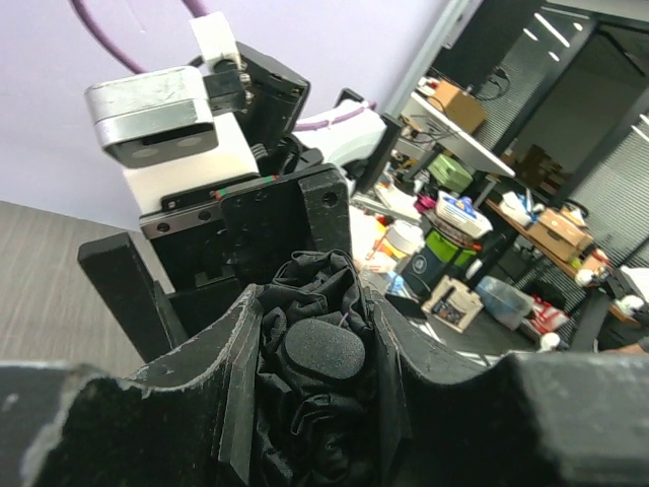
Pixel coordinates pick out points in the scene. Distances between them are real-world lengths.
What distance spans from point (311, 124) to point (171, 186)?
229 mm

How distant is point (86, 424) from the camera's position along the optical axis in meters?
0.031

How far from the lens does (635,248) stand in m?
2.852

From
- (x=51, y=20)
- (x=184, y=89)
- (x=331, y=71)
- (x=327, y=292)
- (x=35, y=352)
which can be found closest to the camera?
(x=327, y=292)

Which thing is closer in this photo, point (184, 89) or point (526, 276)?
point (184, 89)

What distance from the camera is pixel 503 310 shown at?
8.197 ft

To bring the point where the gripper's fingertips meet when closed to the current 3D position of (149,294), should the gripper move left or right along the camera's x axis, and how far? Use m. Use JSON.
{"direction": "left", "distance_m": 0.078}

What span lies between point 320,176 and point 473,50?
825 mm

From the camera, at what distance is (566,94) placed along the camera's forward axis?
3429 millimetres

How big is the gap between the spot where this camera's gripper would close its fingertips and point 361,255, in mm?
773

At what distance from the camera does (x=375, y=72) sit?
2.273ft

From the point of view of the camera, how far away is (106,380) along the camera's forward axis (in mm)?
33

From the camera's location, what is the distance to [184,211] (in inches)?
7.77

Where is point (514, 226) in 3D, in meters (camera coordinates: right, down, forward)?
(1.321, -0.132, 2.769)

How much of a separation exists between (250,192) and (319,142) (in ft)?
0.680

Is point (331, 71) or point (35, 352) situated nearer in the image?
point (35, 352)

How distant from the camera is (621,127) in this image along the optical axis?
3054mm

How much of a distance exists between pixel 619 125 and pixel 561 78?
2.279ft

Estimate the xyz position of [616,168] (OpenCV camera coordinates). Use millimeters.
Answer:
(2249, -594, 3047)

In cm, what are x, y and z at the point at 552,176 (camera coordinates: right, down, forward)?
(191.3, -58.8, 333.4)

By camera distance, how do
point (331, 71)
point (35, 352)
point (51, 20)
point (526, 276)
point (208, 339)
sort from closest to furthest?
point (208, 339), point (35, 352), point (51, 20), point (331, 71), point (526, 276)

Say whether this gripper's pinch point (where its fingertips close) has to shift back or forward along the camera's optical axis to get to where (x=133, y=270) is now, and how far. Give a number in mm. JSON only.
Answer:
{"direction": "forward", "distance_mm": 27}

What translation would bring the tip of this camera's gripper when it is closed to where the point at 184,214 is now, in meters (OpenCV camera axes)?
(-0.067, -0.034, 0.047)

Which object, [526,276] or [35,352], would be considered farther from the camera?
[526,276]

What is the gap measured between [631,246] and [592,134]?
0.984 m

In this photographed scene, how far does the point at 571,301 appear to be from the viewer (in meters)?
2.763

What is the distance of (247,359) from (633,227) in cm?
360.7
